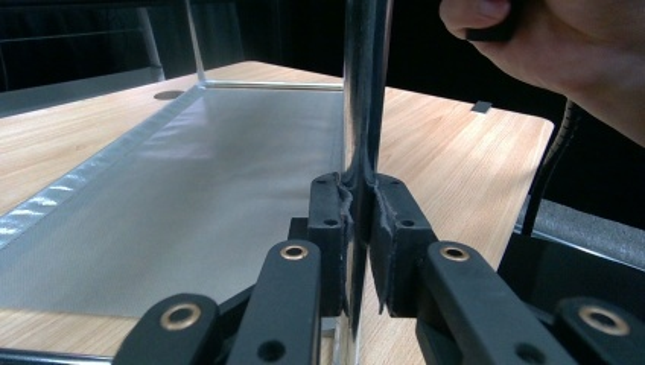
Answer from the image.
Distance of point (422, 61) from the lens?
1107 millimetres

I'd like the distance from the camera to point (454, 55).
1052 millimetres

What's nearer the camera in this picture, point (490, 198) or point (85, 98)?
point (490, 198)

